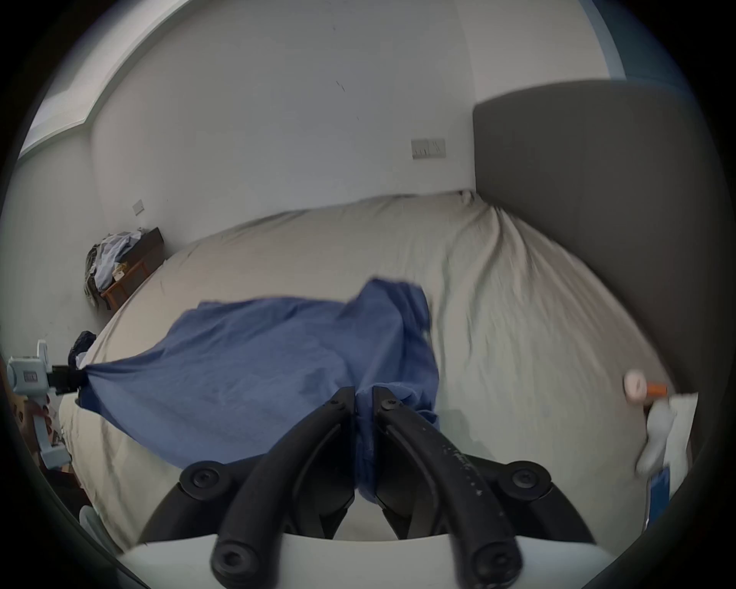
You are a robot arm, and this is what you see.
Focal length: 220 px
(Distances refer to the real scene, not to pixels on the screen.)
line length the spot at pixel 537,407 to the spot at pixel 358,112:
48.4 in
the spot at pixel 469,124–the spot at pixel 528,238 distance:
30.0 in
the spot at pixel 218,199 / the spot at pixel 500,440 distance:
62.7 in
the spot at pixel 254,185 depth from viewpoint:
40.6 in
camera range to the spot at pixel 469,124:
31.7 in
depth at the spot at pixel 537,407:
7.4 in
